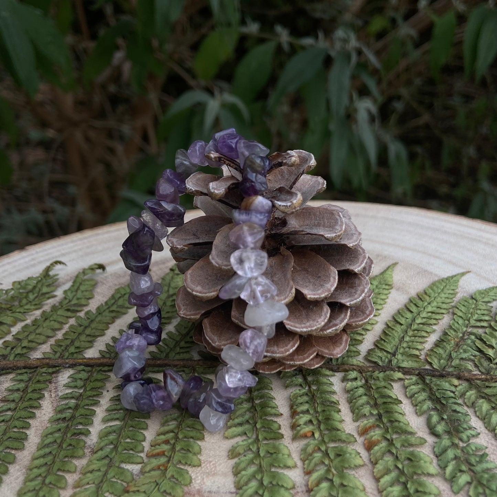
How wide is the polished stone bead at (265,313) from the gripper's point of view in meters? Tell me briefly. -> In reality, the polished stone bead at (265,313) is 0.005 metres wide.
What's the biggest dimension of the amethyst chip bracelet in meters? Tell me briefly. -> The span of the amethyst chip bracelet along its longest direction is 0.065 metres.
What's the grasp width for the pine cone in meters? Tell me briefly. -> A grasp on the pine cone requires a jaw opening of about 0.055 metres.
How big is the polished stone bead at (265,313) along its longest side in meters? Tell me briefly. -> The longest side of the polished stone bead at (265,313) is approximately 0.010 metres.
